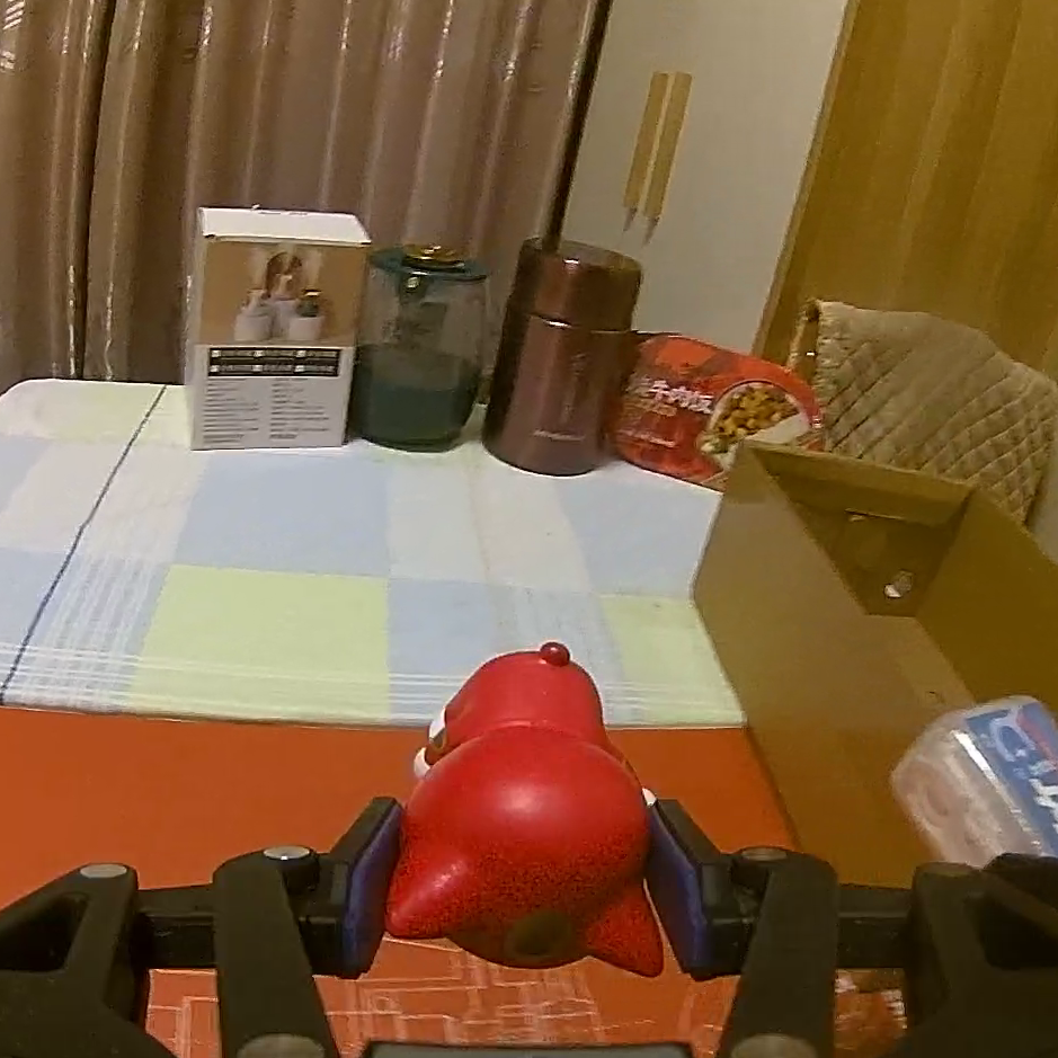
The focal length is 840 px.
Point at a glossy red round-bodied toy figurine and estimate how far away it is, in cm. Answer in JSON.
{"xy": [523, 829], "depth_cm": 12.9}
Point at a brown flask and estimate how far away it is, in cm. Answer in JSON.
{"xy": [566, 336], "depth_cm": 67.7}
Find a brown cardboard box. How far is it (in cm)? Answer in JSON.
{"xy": [954, 595], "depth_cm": 60.5}
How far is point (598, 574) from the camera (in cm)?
61.7
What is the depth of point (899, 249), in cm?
80.9
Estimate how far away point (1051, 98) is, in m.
0.719
